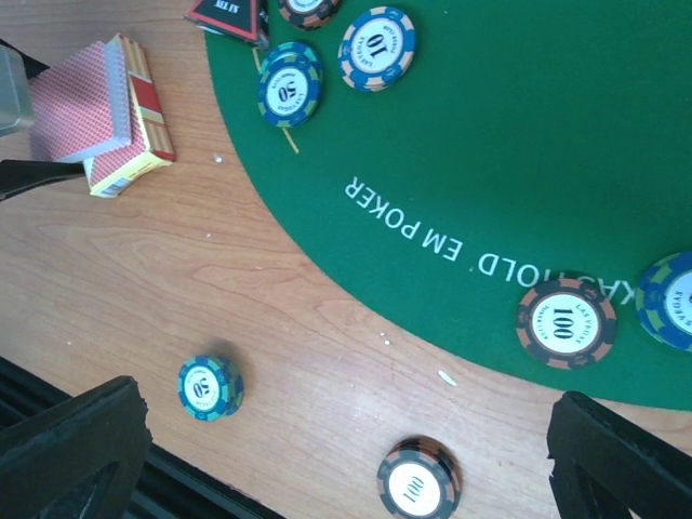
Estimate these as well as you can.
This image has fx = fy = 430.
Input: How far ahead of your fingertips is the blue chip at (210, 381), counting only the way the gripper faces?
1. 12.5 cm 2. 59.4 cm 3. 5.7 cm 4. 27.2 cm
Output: 1
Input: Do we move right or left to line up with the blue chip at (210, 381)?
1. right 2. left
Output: 2
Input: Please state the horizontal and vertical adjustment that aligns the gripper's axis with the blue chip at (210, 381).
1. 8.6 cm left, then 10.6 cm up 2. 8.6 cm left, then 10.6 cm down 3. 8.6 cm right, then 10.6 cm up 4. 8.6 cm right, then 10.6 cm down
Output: 2
